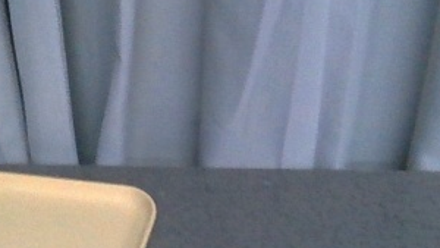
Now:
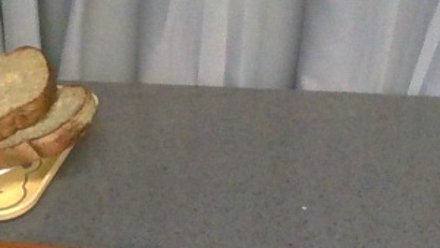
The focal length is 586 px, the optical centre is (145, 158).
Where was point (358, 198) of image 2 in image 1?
out of view
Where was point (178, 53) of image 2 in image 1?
[255, 131]
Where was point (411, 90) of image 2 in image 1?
out of view
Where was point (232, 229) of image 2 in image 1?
out of view
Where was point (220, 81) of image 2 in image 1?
[310, 161]
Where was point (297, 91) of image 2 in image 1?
[412, 171]
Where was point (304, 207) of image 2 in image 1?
out of view
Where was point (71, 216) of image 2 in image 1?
out of view
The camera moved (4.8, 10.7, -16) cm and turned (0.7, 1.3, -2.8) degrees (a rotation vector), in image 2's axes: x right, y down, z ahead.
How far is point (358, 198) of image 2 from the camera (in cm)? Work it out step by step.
Same point in image 1: out of view, so can't triangulate
Estimated depth ≈ 51.4 cm
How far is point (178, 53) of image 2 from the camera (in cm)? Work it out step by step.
Same point in image 1: (255, 131)
Lens distortion: small
Corrected for the turn = (255, 131) rotated by (-0.7, -1.3, 2.8) degrees = (242, 143)
Parallax in y = 143 - 53 = 90 px
Pixels from centre = 143 - 158 = -15 px
Depth = (focal length × move down - pixels from centre × move ahead) / parallax = (586 × 10.7 - (-15) × (-16)) / 90 = (6270.2 - 240) / 90 = 6030.2 / 90 = 67.0 cm
